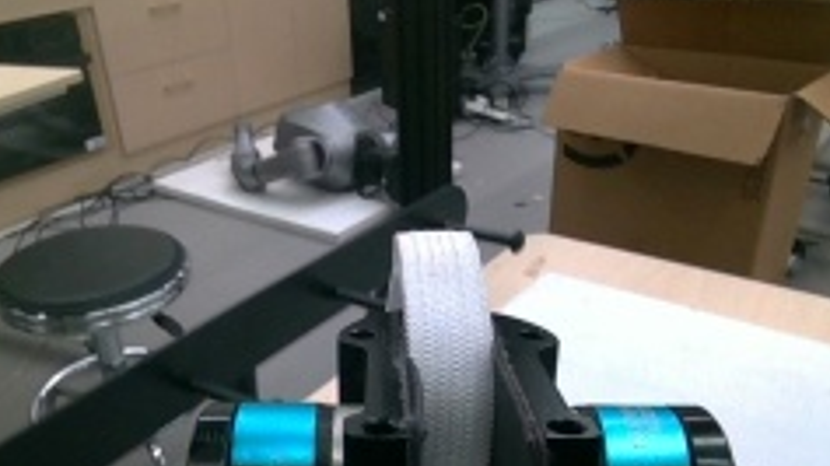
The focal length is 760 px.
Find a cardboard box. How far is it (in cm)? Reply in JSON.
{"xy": [684, 110], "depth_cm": 159.6}
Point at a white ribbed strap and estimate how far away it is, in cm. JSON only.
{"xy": [436, 292], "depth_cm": 9.5}
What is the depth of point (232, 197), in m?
2.600
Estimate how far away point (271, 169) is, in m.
2.574
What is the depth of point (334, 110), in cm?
248.8
